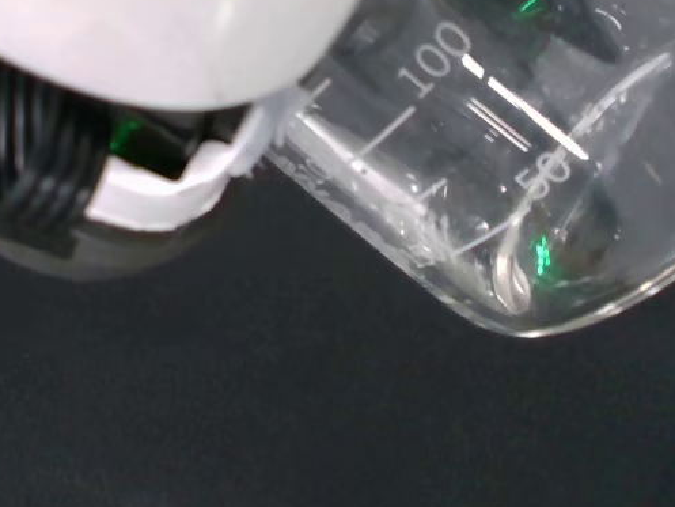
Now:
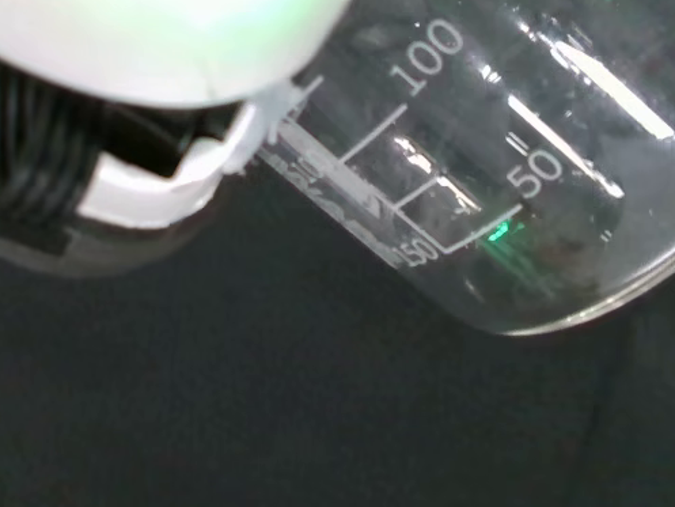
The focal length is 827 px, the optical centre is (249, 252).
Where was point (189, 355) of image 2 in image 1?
[253, 315]
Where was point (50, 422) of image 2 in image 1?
[123, 391]
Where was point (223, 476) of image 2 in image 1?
[301, 432]
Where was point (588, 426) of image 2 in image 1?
out of view
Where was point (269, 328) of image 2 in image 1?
[334, 280]
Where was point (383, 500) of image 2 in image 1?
[480, 446]
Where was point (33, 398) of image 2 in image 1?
[104, 371]
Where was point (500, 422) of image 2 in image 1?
[609, 352]
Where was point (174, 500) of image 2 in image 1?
[253, 459]
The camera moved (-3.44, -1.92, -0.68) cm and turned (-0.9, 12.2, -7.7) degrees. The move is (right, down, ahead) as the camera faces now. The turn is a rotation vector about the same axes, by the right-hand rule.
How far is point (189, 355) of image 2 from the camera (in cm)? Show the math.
Same point in image 1: (253, 315)
Lens distortion: small
Without the rotation = (253, 315) rotated by (0.9, -12.2, 7.7) degrees = (67, 291)
Shift in x = 67 − 189 = -122 px
Pixels from centre = 67 − 249 = -182 px
Depth = (focal length × move right − pixels from centre × move ahead) / shift = (827 × (-3.44) − (-182) × (-0.68)) / (-122) = (-2844.88 − 123.76) / (-122) = -2968.64 / (-122) = 24.3 cm
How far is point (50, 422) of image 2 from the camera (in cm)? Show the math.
Same point in image 1: (123, 391)
Lens distortion: small
Without the rotation = (123, 391) rotated by (0.9, -12.2, 7.7) degrees = (-83, 354)
Shift in x = -83 − 50 = -133 px
Pixels from centre = -83 − 249 = -332 px
Depth = (focal length × move right − pixels from centre × move ahead) / shift = (827 × (-3.44) − (-332) × (-0.68)) / (-133) = (-2844.88 − 225.76) / (-133) = -3070.64 / (-133) = 23.1 cm
